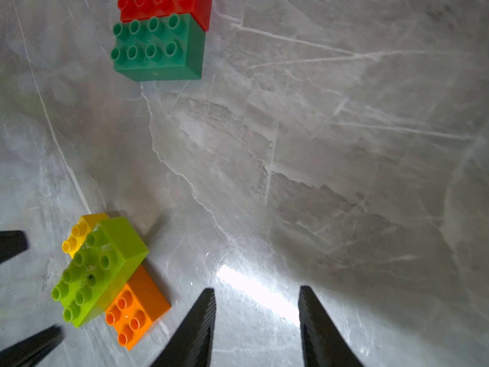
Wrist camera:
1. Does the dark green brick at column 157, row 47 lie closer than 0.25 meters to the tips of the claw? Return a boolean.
True
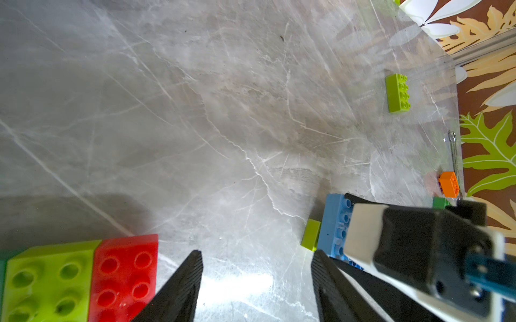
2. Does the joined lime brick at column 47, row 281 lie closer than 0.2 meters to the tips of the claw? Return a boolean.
True
